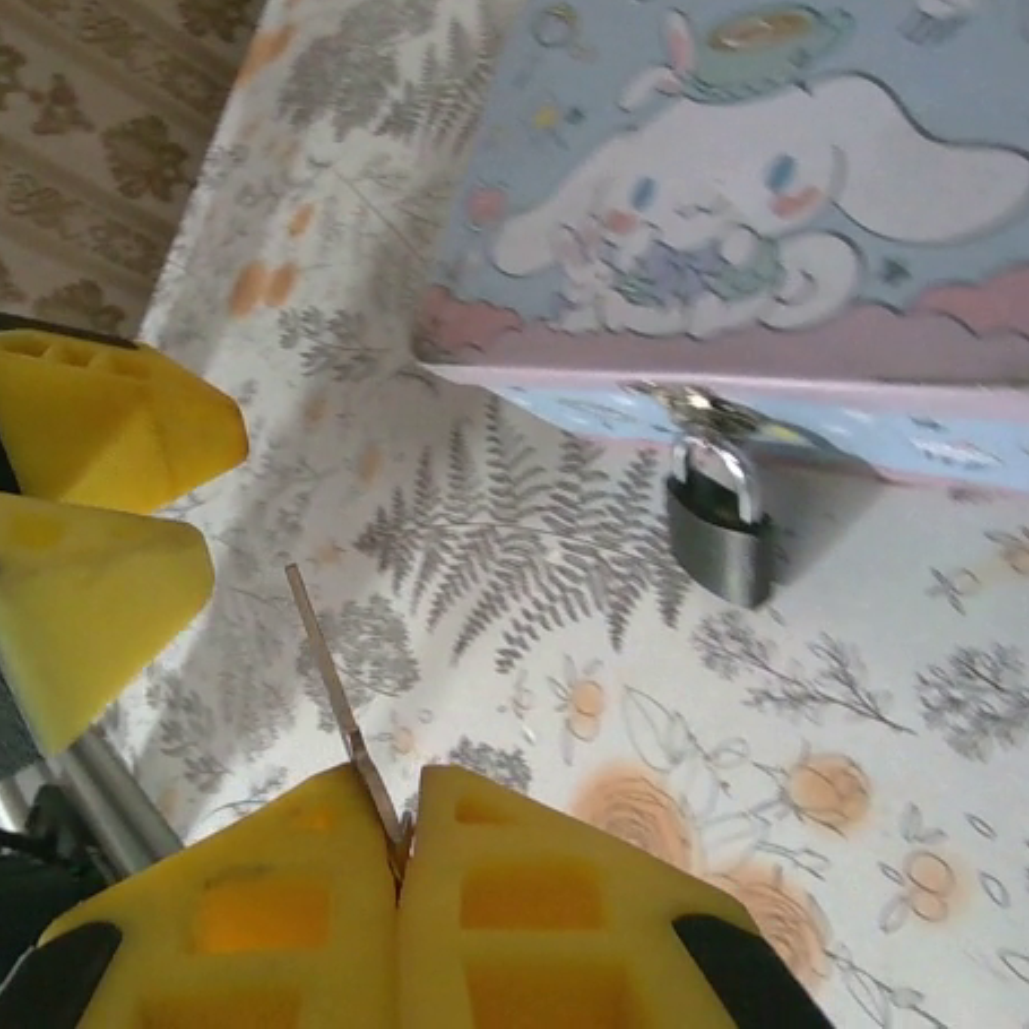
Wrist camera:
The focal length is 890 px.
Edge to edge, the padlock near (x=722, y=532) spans 2.5 centimetres.
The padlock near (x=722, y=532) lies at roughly 21.7 centimetres from the camera.
